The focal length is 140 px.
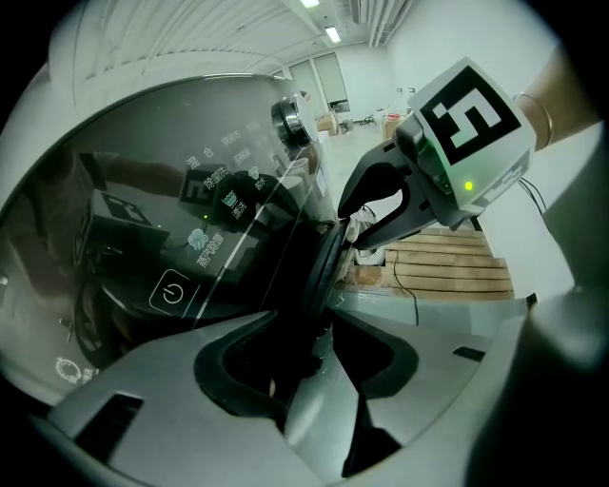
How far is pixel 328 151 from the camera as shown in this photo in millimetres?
2189

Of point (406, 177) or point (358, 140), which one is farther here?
point (358, 140)

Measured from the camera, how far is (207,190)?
7.0 cm

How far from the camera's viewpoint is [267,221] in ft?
0.385

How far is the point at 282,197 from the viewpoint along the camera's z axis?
0.440ft

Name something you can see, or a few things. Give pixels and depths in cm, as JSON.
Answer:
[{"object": "door", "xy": [320, 276], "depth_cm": 11.2}]

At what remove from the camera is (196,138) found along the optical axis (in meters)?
0.058

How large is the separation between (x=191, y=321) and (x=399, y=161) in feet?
0.713

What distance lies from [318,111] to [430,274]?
20.442 feet

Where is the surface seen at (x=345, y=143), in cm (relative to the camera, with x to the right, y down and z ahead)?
(111.3, -268.4, 335.7)

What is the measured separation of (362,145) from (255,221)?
4.006 meters

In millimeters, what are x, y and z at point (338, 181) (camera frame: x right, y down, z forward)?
(553, -1010, 2227)

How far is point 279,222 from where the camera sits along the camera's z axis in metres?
0.138

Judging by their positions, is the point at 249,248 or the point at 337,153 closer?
the point at 249,248

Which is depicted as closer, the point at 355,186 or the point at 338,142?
the point at 355,186

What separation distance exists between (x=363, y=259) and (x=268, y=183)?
0.813 metres

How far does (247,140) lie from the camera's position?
9.3 cm

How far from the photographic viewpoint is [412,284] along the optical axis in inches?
33.89
